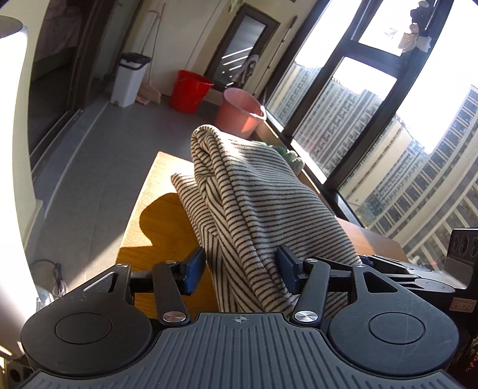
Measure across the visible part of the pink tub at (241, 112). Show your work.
Actual size ≈ 37.0 cm
Edge pixels: (220, 106), (261, 120)
Size in the image = sqrt((261 - 220)^2 + (120 - 106)^2) = 43 px
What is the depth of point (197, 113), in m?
1.941
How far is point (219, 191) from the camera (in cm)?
14.2
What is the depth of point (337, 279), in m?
0.090
